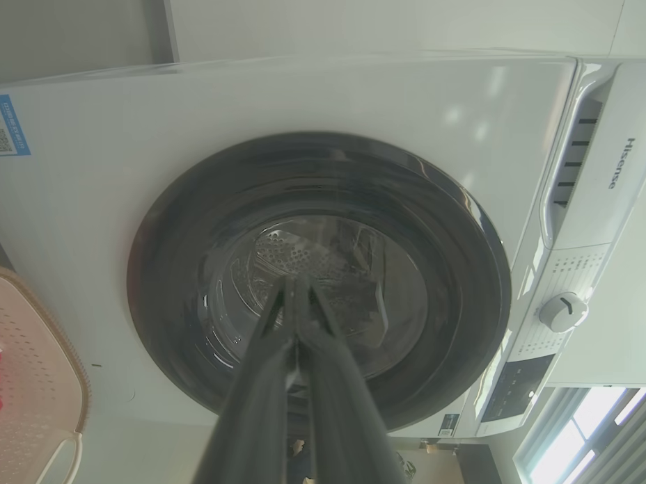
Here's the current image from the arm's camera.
What is the depth value of the white knob near (562, 311) in cm? 47.6 cm
is the point at (472, 345) nearer to camera compared to the point at (587, 96) no
Estimate depth: the point at (522, 135). Use cm. 35.3 cm
Using depth, how far is the white knob near (562, 311) from the point at (472, 345) in cm? 14.7 cm
In terms of depth, which comes first from the camera: the point at (554, 178) or the point at (124, 411)? the point at (554, 178)
The point at (173, 182) is how far from the camera in cm? 36.2 cm
Say the depth of the point at (442, 306). Use cm. 43.5 cm
